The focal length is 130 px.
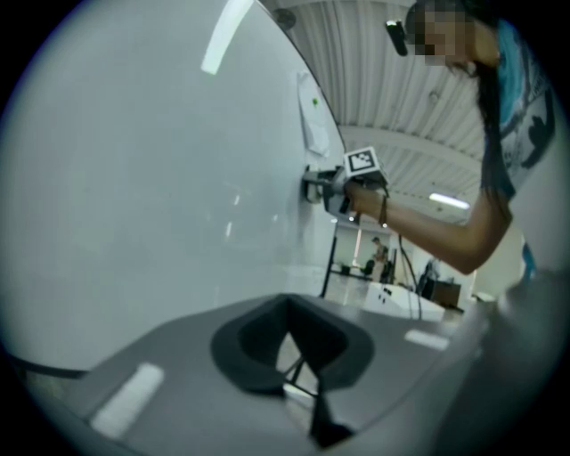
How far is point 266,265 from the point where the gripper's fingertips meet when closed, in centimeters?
18.0

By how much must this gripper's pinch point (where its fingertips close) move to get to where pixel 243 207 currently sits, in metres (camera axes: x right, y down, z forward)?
(-0.079, -0.087, 0.106)

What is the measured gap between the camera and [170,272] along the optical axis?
0.133m

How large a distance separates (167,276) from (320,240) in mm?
488

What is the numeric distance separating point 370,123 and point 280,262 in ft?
7.718

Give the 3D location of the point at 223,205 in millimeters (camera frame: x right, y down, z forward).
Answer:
(-93, -33, 185)

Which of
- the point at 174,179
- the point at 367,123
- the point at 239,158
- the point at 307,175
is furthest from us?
the point at 367,123

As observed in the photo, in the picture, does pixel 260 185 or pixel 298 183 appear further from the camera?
pixel 298 183

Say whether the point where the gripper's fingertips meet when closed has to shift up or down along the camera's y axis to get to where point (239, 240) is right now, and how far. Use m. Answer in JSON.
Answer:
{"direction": "up", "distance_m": 0.031}

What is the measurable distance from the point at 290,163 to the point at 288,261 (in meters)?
0.248

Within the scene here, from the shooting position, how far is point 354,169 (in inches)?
9.54

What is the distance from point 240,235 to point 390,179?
366.1 cm

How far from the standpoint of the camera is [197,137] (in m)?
0.137

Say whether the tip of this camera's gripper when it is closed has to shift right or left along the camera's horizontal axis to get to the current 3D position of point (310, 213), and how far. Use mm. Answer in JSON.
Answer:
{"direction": "right", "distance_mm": 68}

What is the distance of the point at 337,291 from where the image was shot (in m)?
3.672

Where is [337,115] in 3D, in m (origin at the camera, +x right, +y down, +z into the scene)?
(0.750, -1.637, 1.549)

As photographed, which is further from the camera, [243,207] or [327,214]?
[327,214]

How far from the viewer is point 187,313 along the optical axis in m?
0.148

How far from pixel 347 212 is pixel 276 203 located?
0.152 metres

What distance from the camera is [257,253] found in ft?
0.836

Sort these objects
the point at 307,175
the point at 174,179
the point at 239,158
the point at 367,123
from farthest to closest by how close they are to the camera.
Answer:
the point at 367,123 > the point at 307,175 > the point at 239,158 > the point at 174,179

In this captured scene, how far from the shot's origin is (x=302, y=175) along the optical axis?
357 millimetres

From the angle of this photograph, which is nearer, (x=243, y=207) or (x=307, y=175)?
(x=243, y=207)

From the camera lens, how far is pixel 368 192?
25.3 centimetres

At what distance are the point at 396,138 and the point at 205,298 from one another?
260.6 centimetres

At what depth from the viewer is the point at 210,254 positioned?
0.177 meters

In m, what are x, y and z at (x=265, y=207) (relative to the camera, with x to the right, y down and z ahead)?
(-0.040, -0.038, 0.259)
